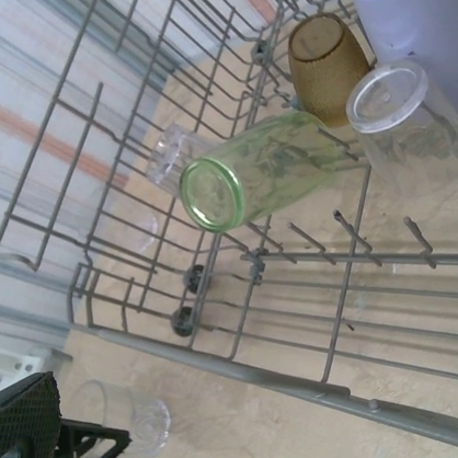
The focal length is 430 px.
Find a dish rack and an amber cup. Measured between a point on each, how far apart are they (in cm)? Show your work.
Dish rack: at (217, 284), depth ≈ 51.8 cm
Amber cup: at (324, 53), depth ≈ 34.9 cm
Offset across the image ≈ 22.5 cm
Depth offset = 51.8 - 34.9 = 16.9 cm
Straight-line distance = √(offset across the image² + depth offset²) = √(22.5² + 16.9²) = 28.1 cm
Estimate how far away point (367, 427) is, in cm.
34.2
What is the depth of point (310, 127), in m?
0.393
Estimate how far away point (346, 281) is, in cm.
39.2
